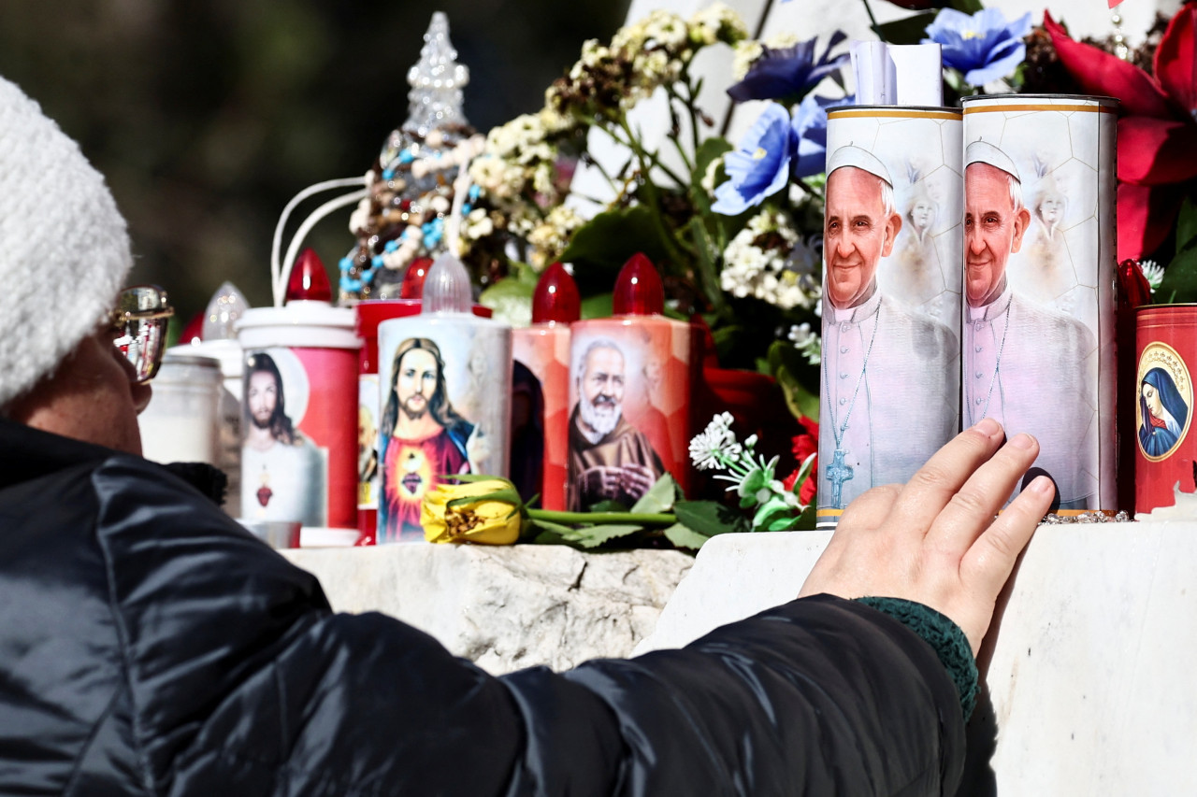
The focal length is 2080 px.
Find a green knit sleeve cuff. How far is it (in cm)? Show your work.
Pixel: (939, 642)
Opposite edges: (881, 597), (977, 687)
Size in the image = √((977 - 881)² + (687 - 597)²) = 132 px
Real size ≈ 7.0 cm
Distance from the camera = focal length × real size / size in the image = 2080 × 7.0 / 132 = 110.3 cm
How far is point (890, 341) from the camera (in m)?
1.24
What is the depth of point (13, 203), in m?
1.00
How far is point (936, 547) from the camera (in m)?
1.15
